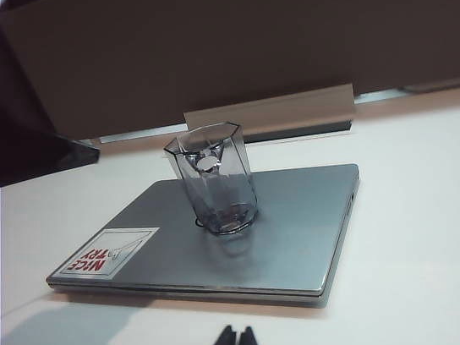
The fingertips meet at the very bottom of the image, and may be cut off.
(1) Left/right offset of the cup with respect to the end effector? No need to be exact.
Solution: Looks like 6 cm to the left.
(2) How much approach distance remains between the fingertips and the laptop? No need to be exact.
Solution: I'd say 24 cm.
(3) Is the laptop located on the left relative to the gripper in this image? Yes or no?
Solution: no
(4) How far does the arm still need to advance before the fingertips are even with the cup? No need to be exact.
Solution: Around 27 cm forward.
